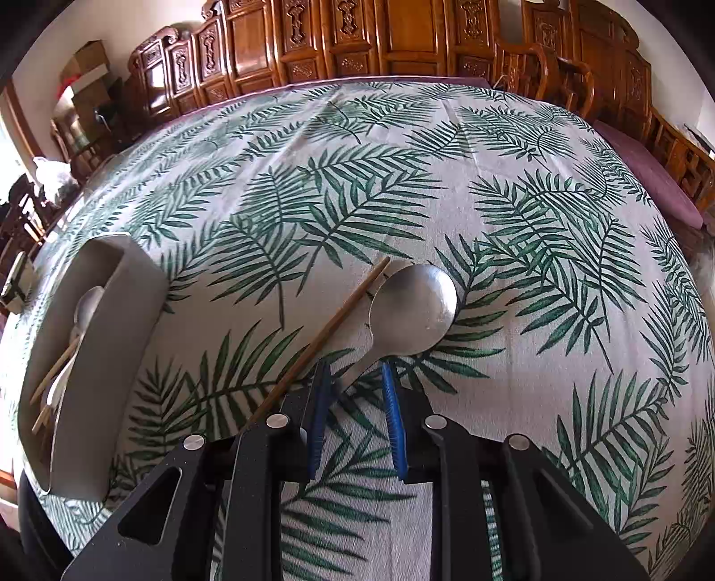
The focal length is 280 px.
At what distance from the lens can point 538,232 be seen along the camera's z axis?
0.563 feet

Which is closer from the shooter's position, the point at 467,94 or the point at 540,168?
the point at 540,168

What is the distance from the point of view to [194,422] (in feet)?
0.422

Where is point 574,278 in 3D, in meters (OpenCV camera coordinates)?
(0.153, -0.016, 0.147)

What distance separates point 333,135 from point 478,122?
0.627 feet

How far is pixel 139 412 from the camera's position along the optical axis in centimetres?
13.2

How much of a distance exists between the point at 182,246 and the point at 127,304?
8.7 cm

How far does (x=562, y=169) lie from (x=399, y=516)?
0.345 metres

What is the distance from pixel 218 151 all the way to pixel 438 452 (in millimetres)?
415

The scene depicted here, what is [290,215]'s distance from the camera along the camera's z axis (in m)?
0.207

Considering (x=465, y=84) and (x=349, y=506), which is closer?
(x=349, y=506)

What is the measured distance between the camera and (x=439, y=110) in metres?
0.302

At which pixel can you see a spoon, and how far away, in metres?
(414, 304), 0.144 metres

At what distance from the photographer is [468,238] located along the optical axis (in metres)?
0.173

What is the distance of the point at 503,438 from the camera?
0.108m

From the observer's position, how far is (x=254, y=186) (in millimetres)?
239

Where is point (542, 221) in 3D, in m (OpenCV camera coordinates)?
(0.149, -0.065, 0.177)

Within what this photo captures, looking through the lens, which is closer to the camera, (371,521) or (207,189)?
(371,521)
